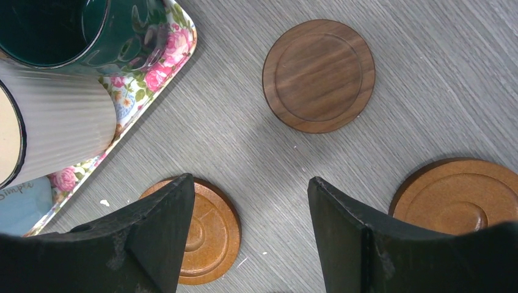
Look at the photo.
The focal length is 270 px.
Side to side, the width of the dark brown coaster at (319, 74) is about 8.8 cm.
